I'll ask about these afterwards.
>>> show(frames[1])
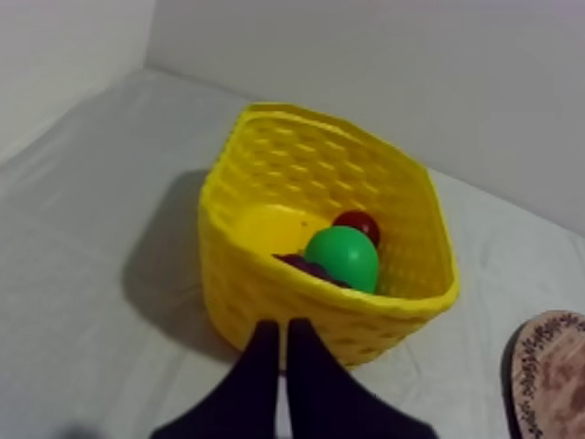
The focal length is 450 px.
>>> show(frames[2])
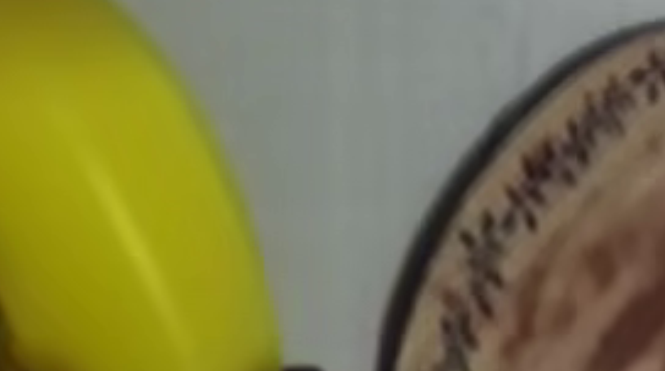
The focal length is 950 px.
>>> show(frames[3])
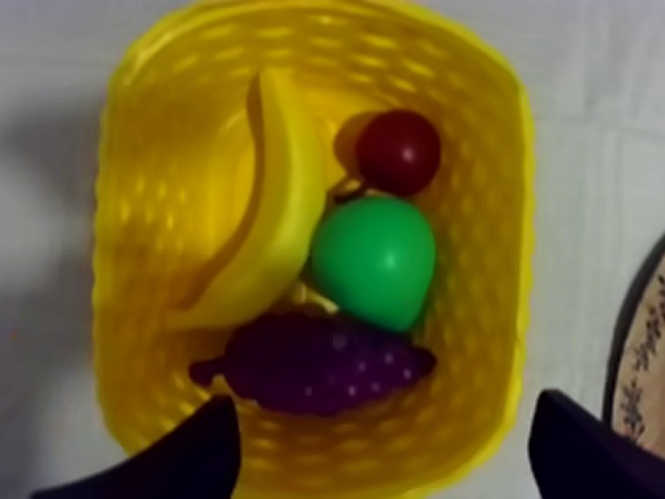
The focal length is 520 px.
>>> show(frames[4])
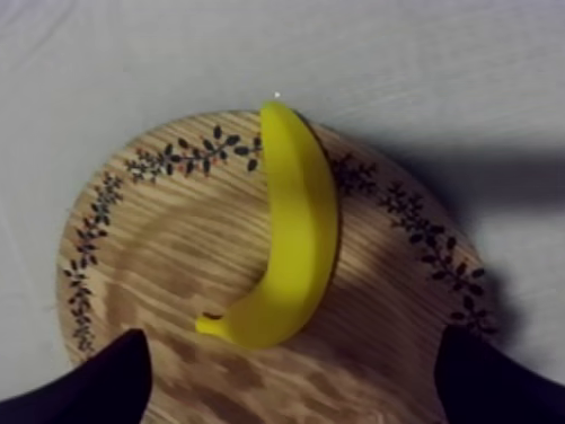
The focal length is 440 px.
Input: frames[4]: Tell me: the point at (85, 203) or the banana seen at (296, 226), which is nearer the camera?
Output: The banana seen at (296, 226).
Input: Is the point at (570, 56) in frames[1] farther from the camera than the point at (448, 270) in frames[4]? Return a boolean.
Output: True
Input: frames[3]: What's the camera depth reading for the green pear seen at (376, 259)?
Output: 26.1 centimeters.
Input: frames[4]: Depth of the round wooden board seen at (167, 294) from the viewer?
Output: 28.6 centimeters.
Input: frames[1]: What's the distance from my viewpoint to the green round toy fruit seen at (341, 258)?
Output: 34.7 centimeters.
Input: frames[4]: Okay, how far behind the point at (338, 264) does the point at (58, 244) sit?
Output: 7.5 centimeters.
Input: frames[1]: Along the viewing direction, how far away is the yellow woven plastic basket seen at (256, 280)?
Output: 25.4 centimeters.
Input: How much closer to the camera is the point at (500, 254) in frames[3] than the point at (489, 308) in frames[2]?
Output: 13.9 centimeters.
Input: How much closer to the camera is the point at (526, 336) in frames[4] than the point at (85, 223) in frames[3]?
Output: 8.4 centimeters.
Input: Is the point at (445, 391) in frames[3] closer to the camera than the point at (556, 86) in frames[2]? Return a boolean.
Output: True
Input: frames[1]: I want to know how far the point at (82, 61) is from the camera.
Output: 50.2 centimeters.
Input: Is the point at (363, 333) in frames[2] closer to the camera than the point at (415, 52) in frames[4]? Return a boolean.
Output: False
